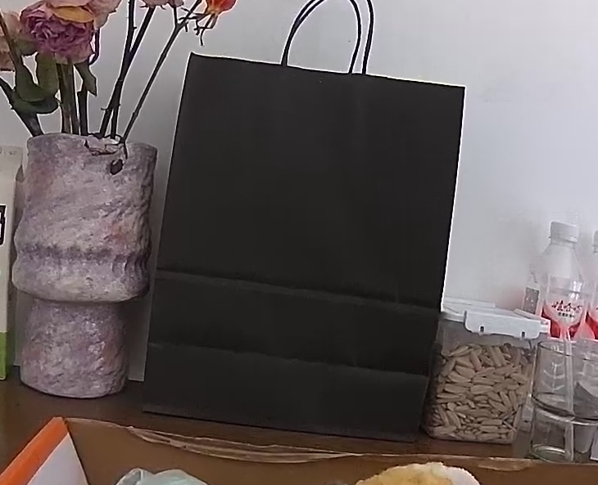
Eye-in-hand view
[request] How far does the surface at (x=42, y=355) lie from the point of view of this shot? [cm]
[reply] ~52.6cm
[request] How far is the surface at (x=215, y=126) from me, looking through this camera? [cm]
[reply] ~53.1cm
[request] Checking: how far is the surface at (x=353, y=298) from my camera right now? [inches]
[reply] ~20.8in
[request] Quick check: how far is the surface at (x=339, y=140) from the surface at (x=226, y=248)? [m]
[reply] ~0.137m
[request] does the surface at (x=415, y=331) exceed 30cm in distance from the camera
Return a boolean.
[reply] true
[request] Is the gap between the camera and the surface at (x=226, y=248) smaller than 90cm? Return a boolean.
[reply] true
